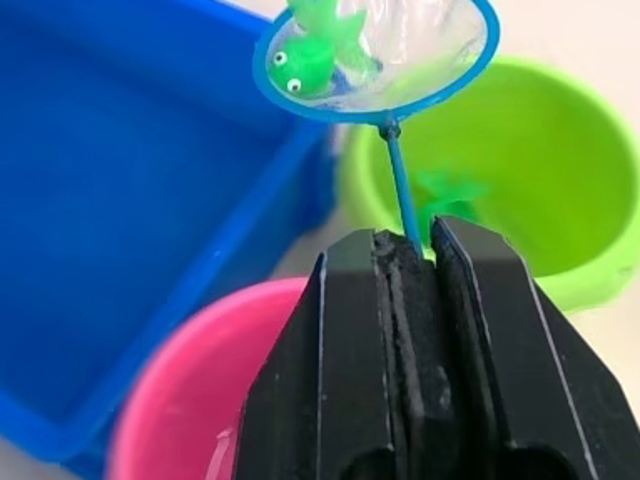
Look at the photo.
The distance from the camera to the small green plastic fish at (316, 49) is 18.9 centimeters.
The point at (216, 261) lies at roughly 23.1 centimeters from the camera.
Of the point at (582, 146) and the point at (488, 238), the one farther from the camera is the point at (582, 146).
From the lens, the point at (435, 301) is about 7.3 centimeters away.
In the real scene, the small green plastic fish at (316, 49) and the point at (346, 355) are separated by 14.3 centimeters, point to point.
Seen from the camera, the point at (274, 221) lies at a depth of 25.9 centimeters.
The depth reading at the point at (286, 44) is 19.3 centimeters.
